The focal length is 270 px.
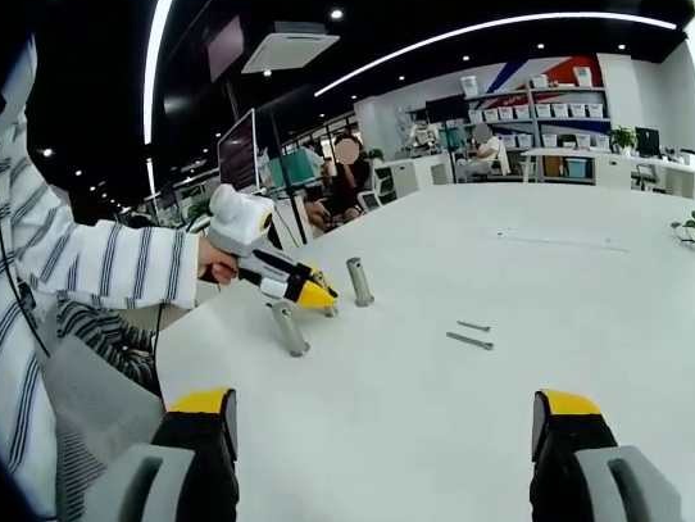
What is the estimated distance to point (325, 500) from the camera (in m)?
0.131

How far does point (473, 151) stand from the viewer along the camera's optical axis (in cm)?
397.9

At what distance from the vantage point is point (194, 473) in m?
0.067

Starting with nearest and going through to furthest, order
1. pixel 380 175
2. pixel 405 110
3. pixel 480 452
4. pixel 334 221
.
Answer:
pixel 480 452, pixel 334 221, pixel 380 175, pixel 405 110

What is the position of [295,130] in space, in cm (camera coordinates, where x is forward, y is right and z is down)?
(190.9, -41.6, -101.1)

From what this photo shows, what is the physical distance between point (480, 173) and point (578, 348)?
4340mm

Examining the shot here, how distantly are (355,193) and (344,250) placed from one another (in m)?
2.022

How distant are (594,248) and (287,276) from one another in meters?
0.480

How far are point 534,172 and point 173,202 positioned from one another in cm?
656.5

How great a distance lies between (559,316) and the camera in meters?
0.221

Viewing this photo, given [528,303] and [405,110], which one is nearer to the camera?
[528,303]

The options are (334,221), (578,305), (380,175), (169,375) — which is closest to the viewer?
(578,305)

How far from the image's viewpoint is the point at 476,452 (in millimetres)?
136

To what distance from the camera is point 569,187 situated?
67.3 centimetres

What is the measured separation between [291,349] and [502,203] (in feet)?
2.168

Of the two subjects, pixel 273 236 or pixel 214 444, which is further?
pixel 273 236

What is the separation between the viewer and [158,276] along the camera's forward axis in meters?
0.266

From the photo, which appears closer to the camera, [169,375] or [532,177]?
[169,375]

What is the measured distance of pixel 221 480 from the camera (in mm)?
79

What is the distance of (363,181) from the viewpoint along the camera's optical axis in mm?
2566

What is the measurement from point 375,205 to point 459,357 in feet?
8.063

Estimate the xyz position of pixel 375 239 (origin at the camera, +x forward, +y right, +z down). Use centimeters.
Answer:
(62.5, 6.3, -5.1)

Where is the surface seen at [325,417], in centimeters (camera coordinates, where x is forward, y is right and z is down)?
(20.7, -2.2, 13.5)
